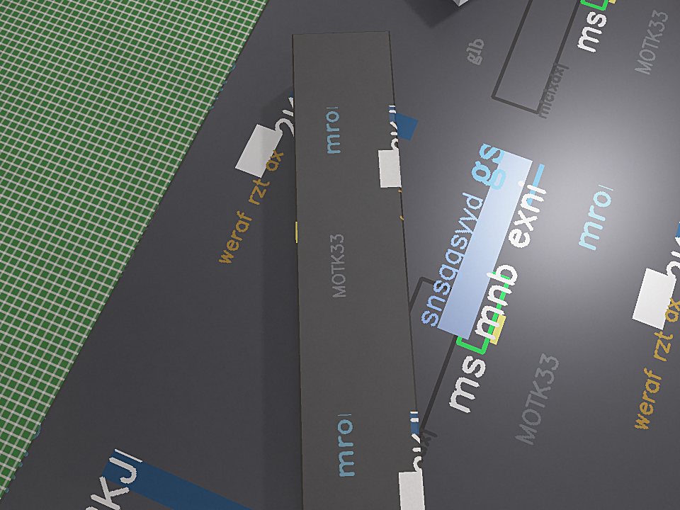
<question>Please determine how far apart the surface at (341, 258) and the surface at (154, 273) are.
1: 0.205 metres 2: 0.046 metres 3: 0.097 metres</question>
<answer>3</answer>
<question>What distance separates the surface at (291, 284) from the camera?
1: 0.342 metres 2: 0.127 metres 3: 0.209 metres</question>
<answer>1</answer>
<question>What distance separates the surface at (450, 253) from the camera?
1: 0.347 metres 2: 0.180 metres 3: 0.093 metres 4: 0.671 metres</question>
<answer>1</answer>
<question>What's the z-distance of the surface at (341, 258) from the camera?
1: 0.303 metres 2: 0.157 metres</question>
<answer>1</answer>
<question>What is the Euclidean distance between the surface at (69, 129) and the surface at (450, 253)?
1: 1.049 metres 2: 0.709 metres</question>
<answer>1</answer>
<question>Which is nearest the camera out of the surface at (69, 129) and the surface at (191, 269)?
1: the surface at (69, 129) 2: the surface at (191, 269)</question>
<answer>2</answer>
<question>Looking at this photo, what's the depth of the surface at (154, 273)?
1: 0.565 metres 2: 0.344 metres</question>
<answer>2</answer>
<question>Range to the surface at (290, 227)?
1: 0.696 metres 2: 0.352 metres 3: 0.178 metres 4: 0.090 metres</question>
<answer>2</answer>
